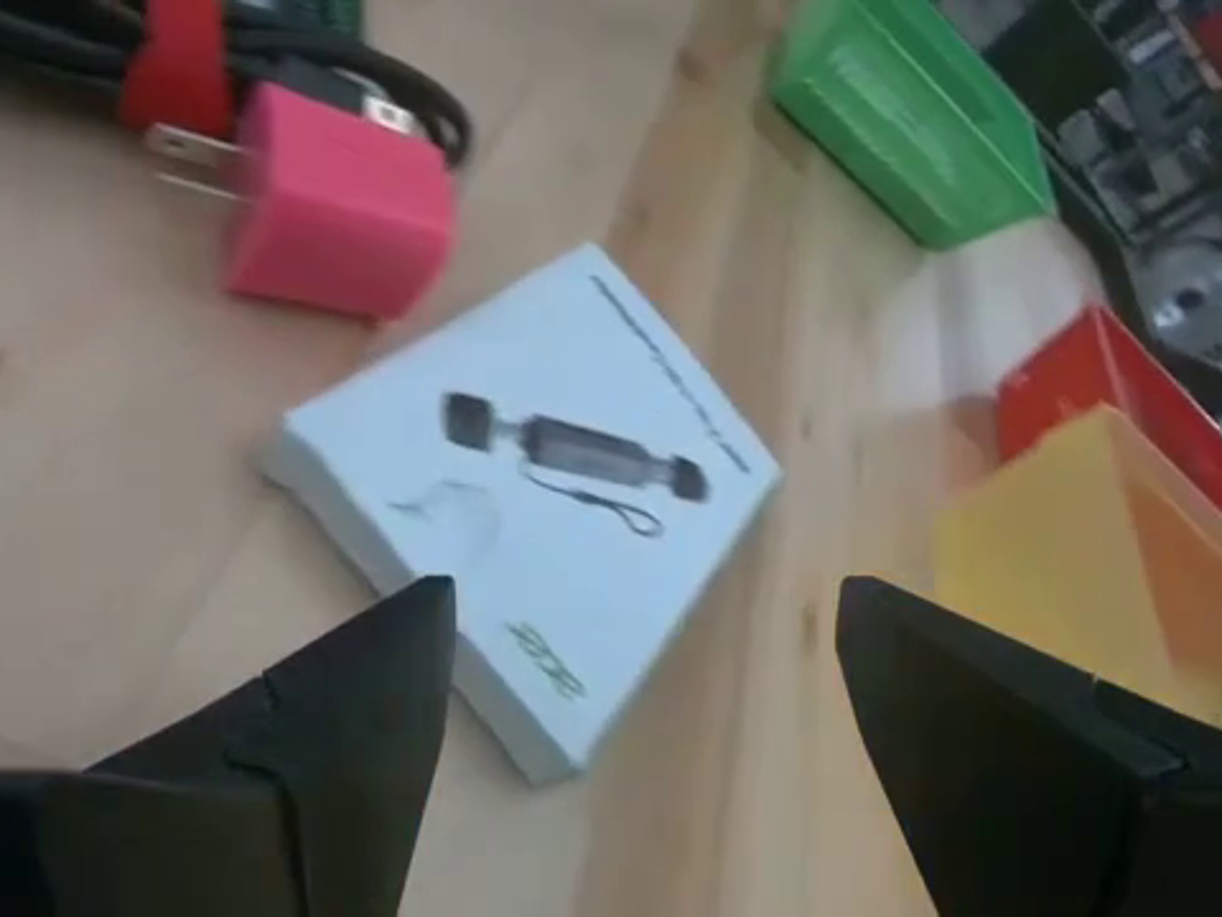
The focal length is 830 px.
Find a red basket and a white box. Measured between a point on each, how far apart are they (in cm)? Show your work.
Red basket: pixel (1090, 370), depth: about 34.9 cm
White box: pixel (535, 459), depth: about 18.0 cm
Gap across the image: about 23.2 cm
Depth gap = 34.9 - 18.0 = 16.9 cm
Distance = sqrt(gap across the image^2 + depth gap^2) = sqrt(23.2^2 + 16.9^2) = 28.7 cm
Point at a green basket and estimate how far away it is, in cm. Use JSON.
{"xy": [892, 92], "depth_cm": 37.5}
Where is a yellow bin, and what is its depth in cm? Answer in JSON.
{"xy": [1095, 561], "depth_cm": 23.7}
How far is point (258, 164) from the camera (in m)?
0.16
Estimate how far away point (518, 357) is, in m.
0.19
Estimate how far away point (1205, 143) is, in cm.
391.8
